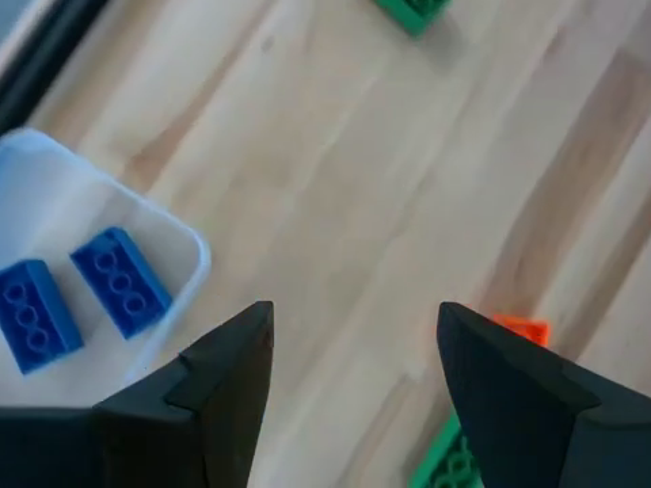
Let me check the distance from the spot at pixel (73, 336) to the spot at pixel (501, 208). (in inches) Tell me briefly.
The distance from the spot at pixel (73, 336) to the spot at pixel (501, 208) is 11.7 inches.
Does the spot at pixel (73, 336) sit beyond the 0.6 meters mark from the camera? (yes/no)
No.
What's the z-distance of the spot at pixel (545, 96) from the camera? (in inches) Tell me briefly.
The range from the camera to the spot at pixel (545, 96) is 12.3 inches.
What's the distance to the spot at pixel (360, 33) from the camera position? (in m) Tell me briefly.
Relative to the camera, the spot at pixel (360, 33) sits at a depth of 0.310 meters.
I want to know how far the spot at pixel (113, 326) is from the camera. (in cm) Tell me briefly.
The distance between the lens and the spot at pixel (113, 326) is 29.0 centimeters.
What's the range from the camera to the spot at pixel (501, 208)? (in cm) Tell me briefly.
The z-distance from the camera to the spot at pixel (501, 208) is 30.6 centimeters.
